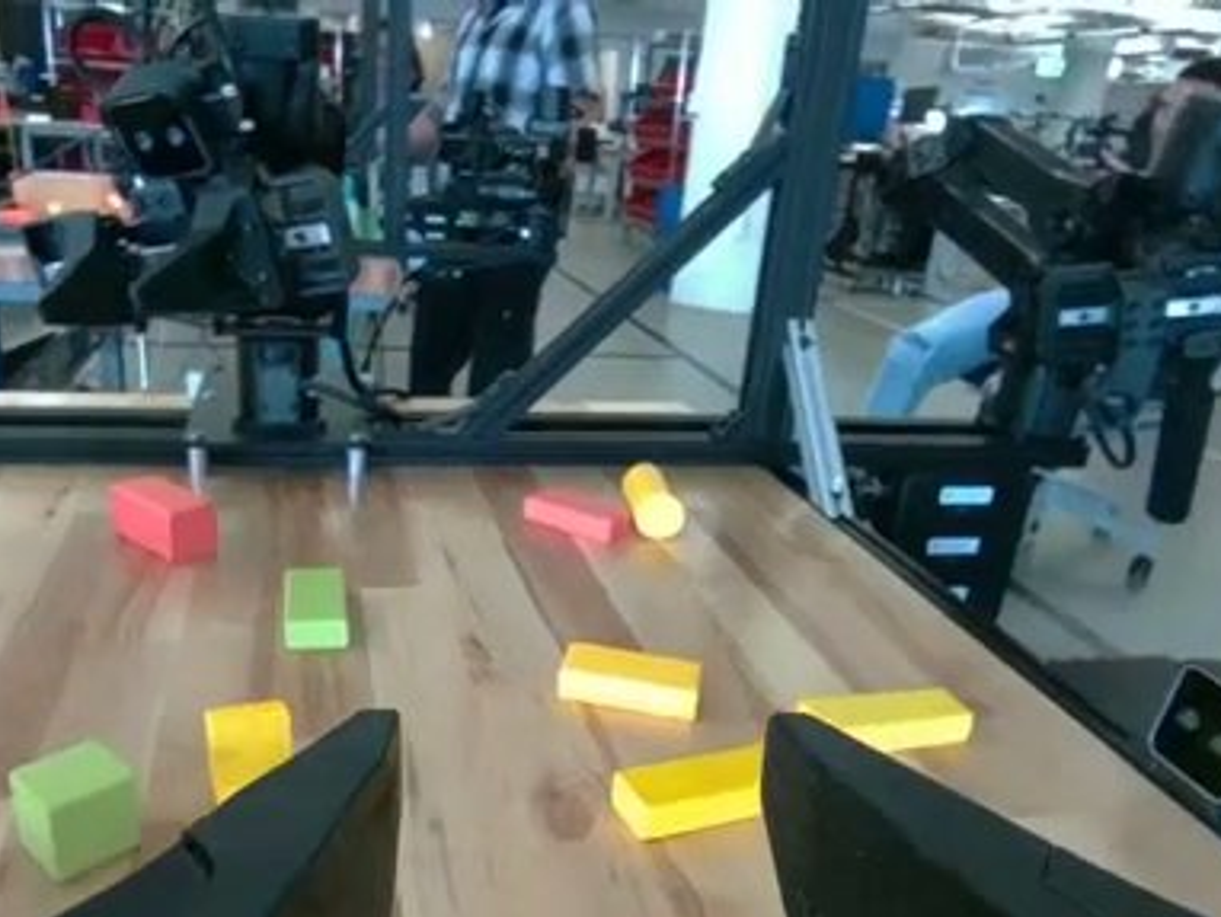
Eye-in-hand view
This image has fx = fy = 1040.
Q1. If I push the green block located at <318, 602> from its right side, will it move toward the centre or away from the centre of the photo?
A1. away from the centre

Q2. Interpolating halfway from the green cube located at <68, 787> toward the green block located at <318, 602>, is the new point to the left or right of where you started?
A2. right

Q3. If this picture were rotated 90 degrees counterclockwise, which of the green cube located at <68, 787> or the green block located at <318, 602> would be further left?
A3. the green block

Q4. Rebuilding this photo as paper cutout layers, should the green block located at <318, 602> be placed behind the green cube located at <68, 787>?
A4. yes

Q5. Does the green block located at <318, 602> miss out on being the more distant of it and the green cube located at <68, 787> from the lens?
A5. no

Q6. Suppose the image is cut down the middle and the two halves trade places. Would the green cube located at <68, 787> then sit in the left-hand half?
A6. no

